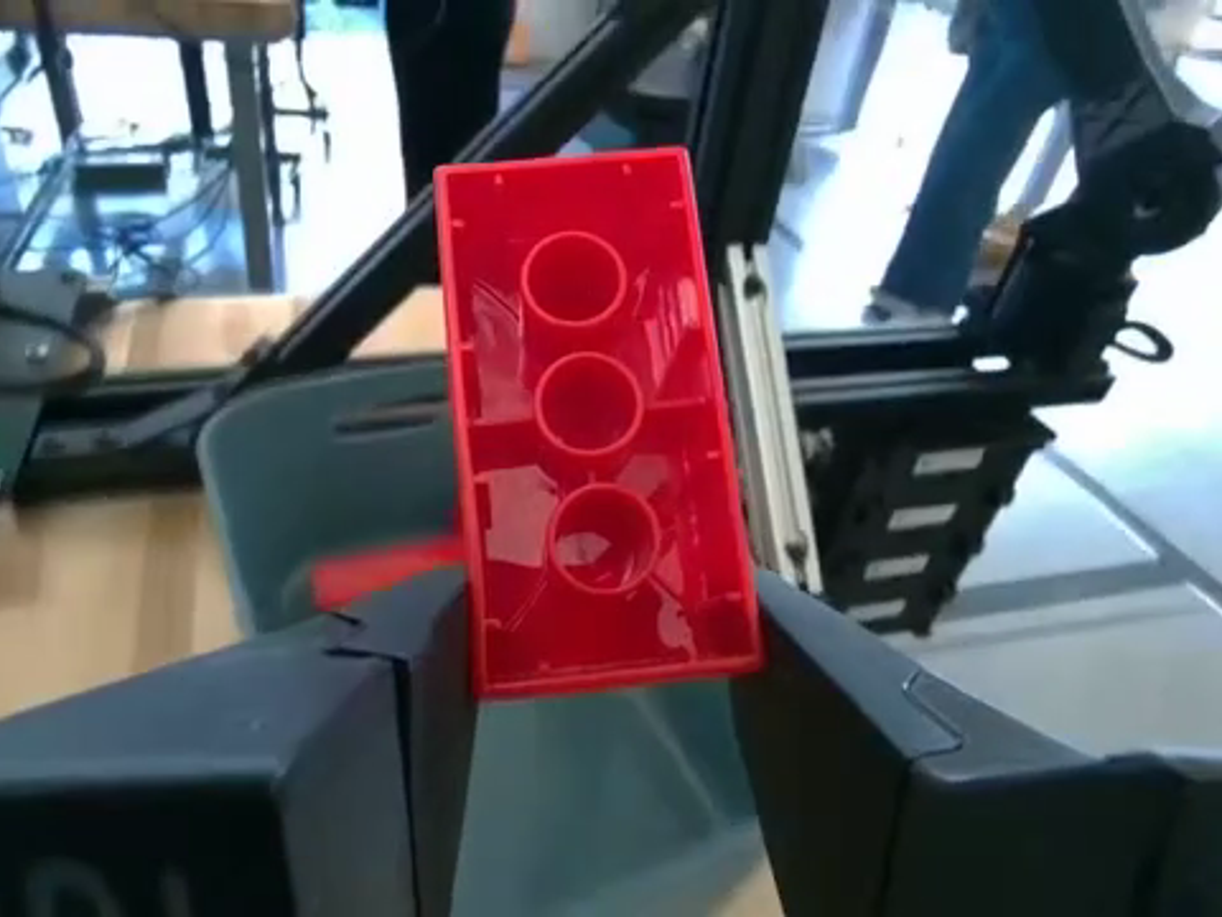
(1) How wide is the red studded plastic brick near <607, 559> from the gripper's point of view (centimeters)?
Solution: Approximately 3 centimeters.
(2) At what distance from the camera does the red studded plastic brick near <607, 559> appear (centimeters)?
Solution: Approximately 9 centimeters.
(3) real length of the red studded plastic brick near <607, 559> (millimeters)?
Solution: Approximately 64 millimeters.
